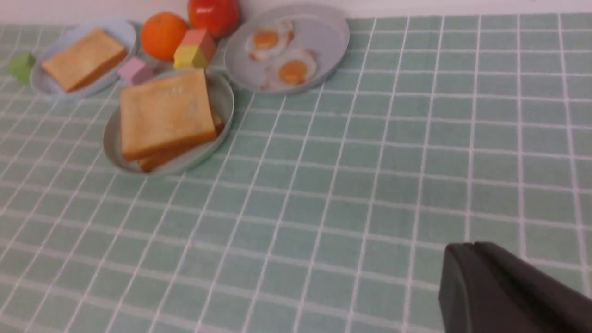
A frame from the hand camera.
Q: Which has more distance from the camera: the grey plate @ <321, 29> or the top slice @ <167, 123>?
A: the grey plate
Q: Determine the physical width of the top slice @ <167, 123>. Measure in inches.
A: 4.6 in
